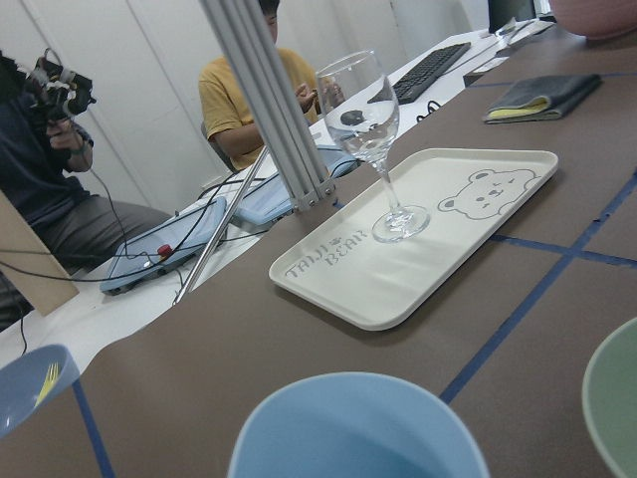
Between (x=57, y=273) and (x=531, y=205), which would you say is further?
(x=57, y=273)

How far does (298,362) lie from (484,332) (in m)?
0.165

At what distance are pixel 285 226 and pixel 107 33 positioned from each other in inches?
80.13

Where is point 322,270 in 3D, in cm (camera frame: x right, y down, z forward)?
(0.5, 3.3, 53.4)

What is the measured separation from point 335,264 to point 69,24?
2199 millimetres

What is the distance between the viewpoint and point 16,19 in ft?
6.563

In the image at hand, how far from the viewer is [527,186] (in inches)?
19.94

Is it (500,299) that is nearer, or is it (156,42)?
(500,299)

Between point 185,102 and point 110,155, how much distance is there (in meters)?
0.475

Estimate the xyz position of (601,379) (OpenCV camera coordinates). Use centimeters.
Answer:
(14.8, 7.2, 24.1)

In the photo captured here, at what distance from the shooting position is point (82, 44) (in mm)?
2145

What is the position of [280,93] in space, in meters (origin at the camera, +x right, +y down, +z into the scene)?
(-0.052, -0.200, 0.622)

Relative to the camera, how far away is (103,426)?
0.461 meters

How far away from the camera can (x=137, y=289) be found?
0.963m

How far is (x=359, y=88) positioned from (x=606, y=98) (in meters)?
0.376

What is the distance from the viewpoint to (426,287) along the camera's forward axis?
0.435m

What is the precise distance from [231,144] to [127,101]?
3.056 ft

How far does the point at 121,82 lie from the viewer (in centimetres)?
227.0

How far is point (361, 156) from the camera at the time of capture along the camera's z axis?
49.0 centimetres

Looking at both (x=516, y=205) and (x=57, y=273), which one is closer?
(x=516, y=205)

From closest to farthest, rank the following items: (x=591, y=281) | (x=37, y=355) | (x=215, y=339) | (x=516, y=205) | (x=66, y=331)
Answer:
1. (x=591, y=281)
2. (x=516, y=205)
3. (x=215, y=339)
4. (x=37, y=355)
5. (x=66, y=331)

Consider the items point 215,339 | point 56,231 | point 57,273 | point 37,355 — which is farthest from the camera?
point 56,231

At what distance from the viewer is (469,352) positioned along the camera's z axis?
35.6cm
